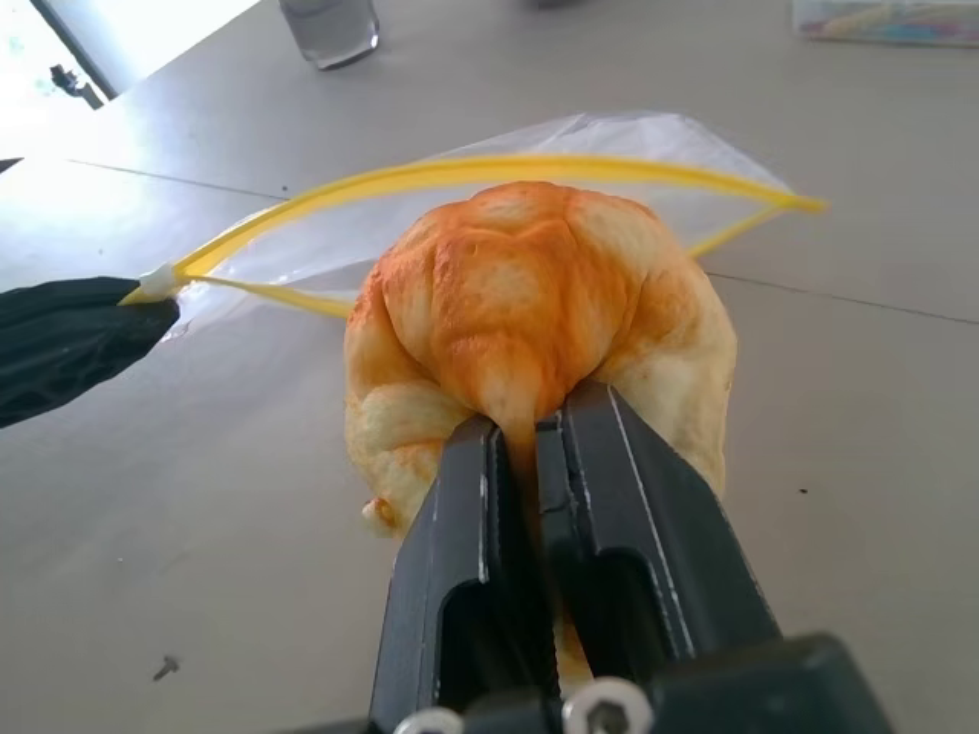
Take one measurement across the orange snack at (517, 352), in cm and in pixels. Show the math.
Physical size: about 6.8 cm
Edges: (346, 376), (729, 323)
Apparent size = sqrt((729 - 346)^2 + (376 - 323)^2) = 387 px
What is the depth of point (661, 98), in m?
0.276
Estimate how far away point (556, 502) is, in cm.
6.8
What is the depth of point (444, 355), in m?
0.091
